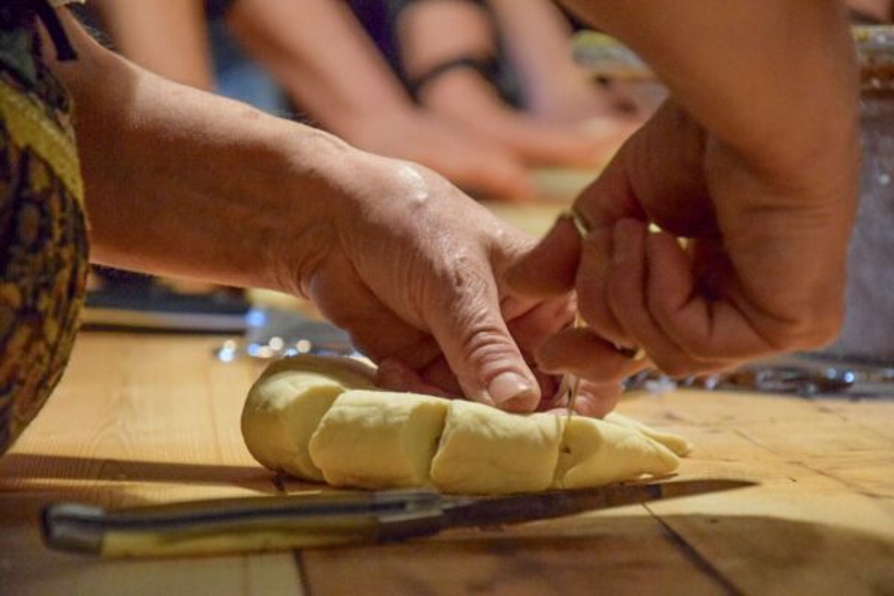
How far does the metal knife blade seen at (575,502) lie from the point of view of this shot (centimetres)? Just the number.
57.0
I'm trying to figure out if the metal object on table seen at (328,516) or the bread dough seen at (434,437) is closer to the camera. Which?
metal object on table
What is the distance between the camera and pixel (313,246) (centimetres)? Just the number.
72.4
